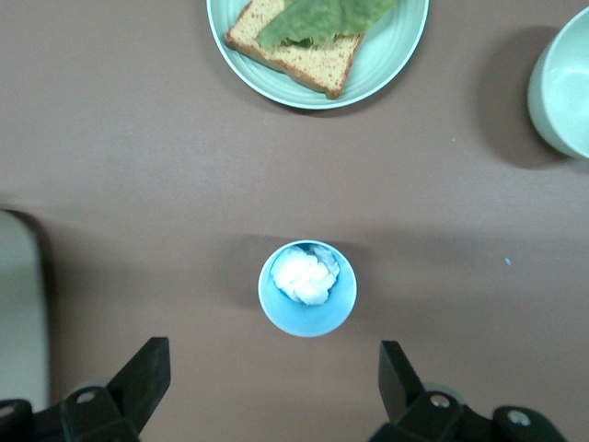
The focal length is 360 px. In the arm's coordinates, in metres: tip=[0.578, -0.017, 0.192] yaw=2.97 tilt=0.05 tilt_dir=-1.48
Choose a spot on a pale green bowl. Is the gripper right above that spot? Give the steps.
Pale green bowl: at (559, 82)
Where the gripper would land: (288, 288)
Error right in the image ≈ 0.255 m
Error up in the image ≈ 0.183 m
Image right, in the arm's axes = (cos(yaw), sin(yaw)) = (cos(2.97), sin(2.97)) = (-0.985, 0.171)
Image up, in the arm's axes = (-sin(yaw), cos(yaw)) = (-0.171, -0.985)
Move = error right * image right + error up * image up = 0.255 * (-0.985, 0.171) + 0.183 * (-0.171, -0.985) = (-0.282, -0.137) m
Target = tip + move = (0.578, -0.017) + (-0.282, -0.137) = (0.296, -0.154) m
Distance to move = sqrt((-0.282)^2 + (-0.137)^2) = 0.314 m
Lined up (within 0.02 m)? 0.314 >= 0.02, so no
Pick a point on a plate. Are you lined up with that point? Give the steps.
Plate: at (389, 43)
Where the gripper would land: (288, 288)
Error right in the image ≈ 0.099 m
Error up in the image ≈ 0.224 m
Image right, in the arm's axes = (cos(yaw), sin(yaw)) = (cos(2.97), sin(2.97)) = (-0.985, 0.171)
Image up, in the arm's axes = (-sin(yaw), cos(yaw)) = (-0.171, -0.985)
Move = error right * image right + error up * image up = 0.099 * (-0.985, 0.171) + 0.224 * (-0.171, -0.985) = (-0.136, -0.204) m
Target = tip + move = (0.578, -0.017) + (-0.136, -0.204) = (0.442, -0.221) m
Distance to move = sqrt((-0.136)^2 + (-0.204)^2) = 0.245 m
Lined up (within 0.02 m)? 0.245 >= 0.02, so no
